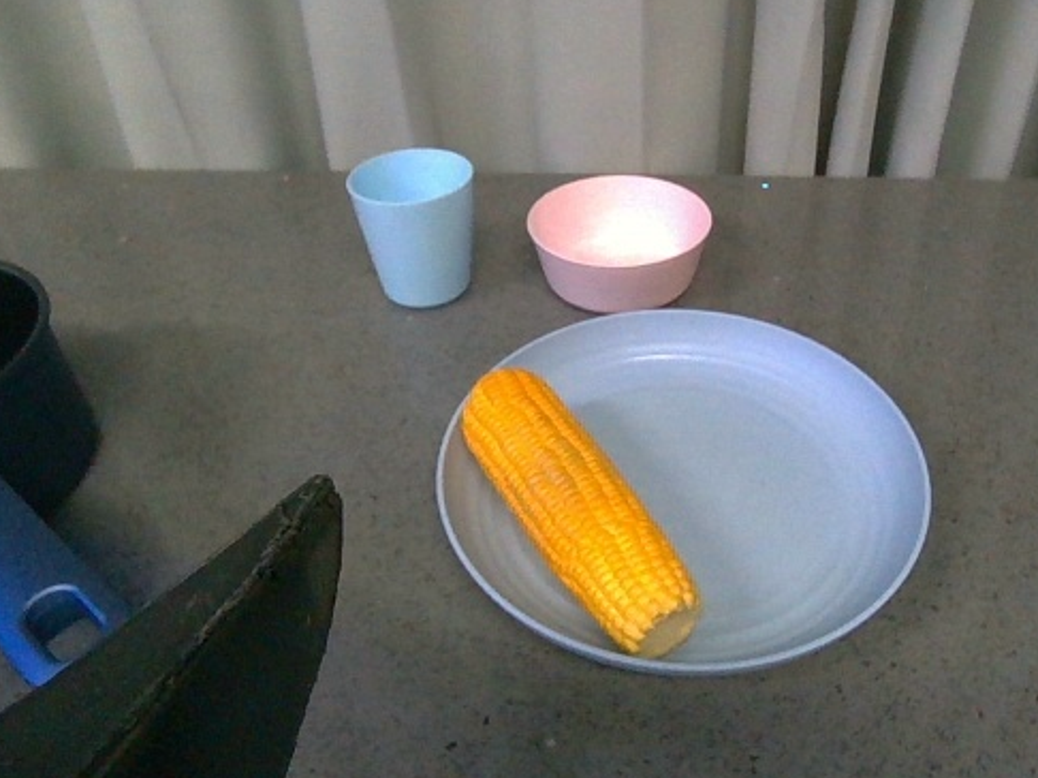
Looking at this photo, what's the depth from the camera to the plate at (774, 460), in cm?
Roughly 42.7 centimeters.
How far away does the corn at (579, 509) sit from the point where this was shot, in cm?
34.2 centimeters, roughly.
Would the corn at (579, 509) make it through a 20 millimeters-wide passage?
No
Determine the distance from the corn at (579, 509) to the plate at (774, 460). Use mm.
My estimate is 126 millimeters.
